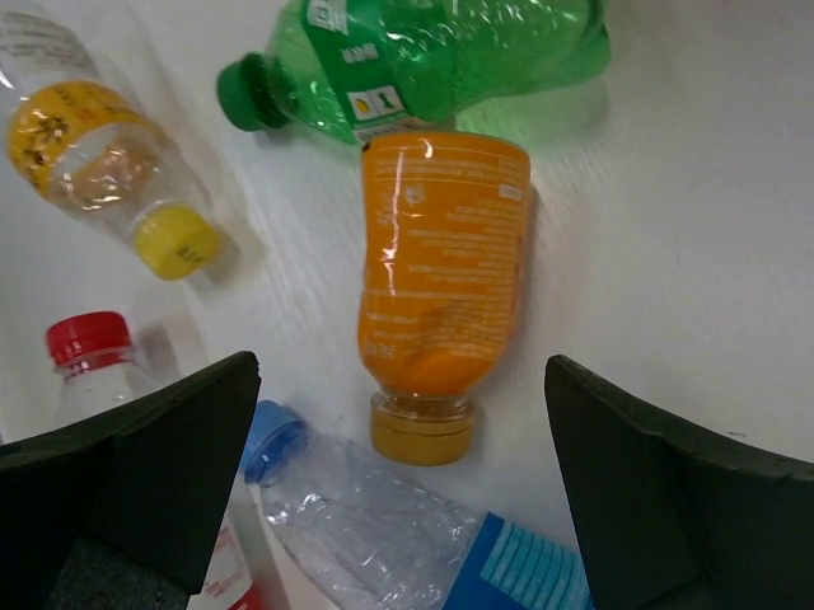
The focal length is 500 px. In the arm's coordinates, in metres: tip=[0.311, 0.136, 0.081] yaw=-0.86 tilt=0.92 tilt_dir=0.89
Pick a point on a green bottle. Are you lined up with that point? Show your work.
Green bottle: at (433, 57)
Spot straight below the gripper: (414, 359)
Gap right in the picture ≈ 0.006 m
Gap up in the picture ≈ 0.103 m
Picture right, in the arm's axes = (cos(yaw), sin(yaw)) = (cos(-0.86), sin(-0.86)) = (0.652, -0.758)
Picture up, in the arm's axes = (-sin(yaw), cos(yaw)) = (0.758, 0.652)
Move = gap right * picture right + gap up * picture up = 0.006 * (0.652, -0.758) + 0.103 * (0.758, 0.652) = (0.082, 0.063) m
New position = tip + move = (0.311, 0.136) + (0.082, 0.063) = (0.393, 0.199) m
Length of the move = sqrt(0.082^2 + 0.063^2) = 0.103 m
Lined up (within 0.02 m)? 0.103 >= 0.02, so no
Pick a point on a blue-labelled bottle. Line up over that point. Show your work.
Blue-labelled bottle: at (382, 521)
Spot straight below the gripper: (414, 359)
Gap right in the picture ≈ -0.026 m
Gap up in the picture ≈ -0.076 m
Picture right, in the arm's axes = (cos(yaw), sin(yaw)) = (cos(-0.86), sin(-0.86)) = (0.652, -0.758)
Picture up, in the arm's axes = (-sin(yaw), cos(yaw)) = (0.758, 0.652)
Move = gap right * picture right + gap up * picture up = -0.026 * (0.652, -0.758) + (-0.076) * (0.758, 0.652) = (-0.075, -0.030) m
New position = tip + move = (0.311, 0.136) + (-0.075, -0.030) = (0.236, 0.106) m
Length of the move = sqrt((-0.075)^2 + (-0.030)^2) = 0.081 m
Lined up before moving (within 0.02 m)? 0.081 >= 0.02, so no
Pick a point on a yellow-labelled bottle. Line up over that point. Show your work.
Yellow-labelled bottle: at (96, 153)
Spot straight below the gripper: (414, 359)
Gap right in the picture ≈ -0.142 m
Gap up in the picture ≈ 0.083 m
Picture right, in the arm's axes = (cos(yaw), sin(yaw)) = (cos(-0.86), sin(-0.86)) = (0.652, -0.758)
Picture up, in the arm's axes = (-sin(yaw), cos(yaw)) = (0.758, 0.652)
Move = gap right * picture right + gap up * picture up = -0.142 * (0.652, -0.758) + 0.083 * (0.758, 0.652) = (-0.030, 0.162) m
New position = tip + move = (0.311, 0.136) + (-0.030, 0.162) = (0.281, 0.298) m
Length of the move = sqrt((-0.030)^2 + 0.162^2) = 0.165 m
Lined up before moving (within 0.02 m)? 0.165 >= 0.02, so no
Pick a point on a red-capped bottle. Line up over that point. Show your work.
Red-capped bottle: at (89, 350)
Spot straight below the gripper: (414, 359)
Gap right in the picture ≈ -0.150 m
Gap up in the picture ≈ -0.001 m
Picture right, in the arm's axes = (cos(yaw), sin(yaw)) = (cos(-0.86), sin(-0.86)) = (0.652, -0.758)
Picture up, in the arm's axes = (-sin(yaw), cos(yaw)) = (0.758, 0.652)
Move = gap right * picture right + gap up * picture up = -0.150 * (0.652, -0.758) + (-0.001) * (0.758, 0.652) = (-0.099, 0.113) m
New position = tip + move = (0.311, 0.136) + (-0.099, 0.113) = (0.212, 0.249) m
Length of the move = sqrt((-0.099)^2 + 0.113^2) = 0.150 m
Lined up before moving (within 0.02 m)? 0.150 >= 0.02, so no
